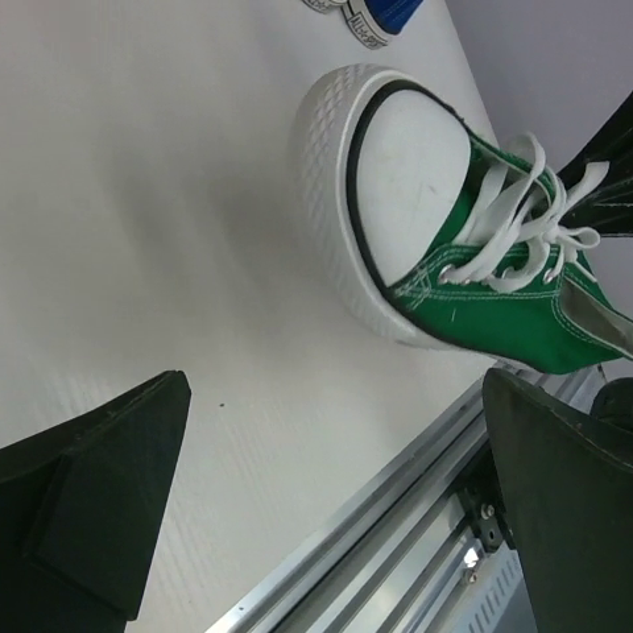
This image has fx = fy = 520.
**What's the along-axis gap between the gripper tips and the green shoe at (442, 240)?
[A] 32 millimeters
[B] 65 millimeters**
[B] 65 millimeters

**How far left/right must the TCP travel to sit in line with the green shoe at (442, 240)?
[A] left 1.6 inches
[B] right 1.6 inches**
[B] right 1.6 inches

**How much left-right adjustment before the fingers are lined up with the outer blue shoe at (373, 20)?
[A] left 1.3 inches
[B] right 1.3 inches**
[B] right 1.3 inches

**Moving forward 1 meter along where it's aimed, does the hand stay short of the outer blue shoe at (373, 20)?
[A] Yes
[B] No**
[B] No

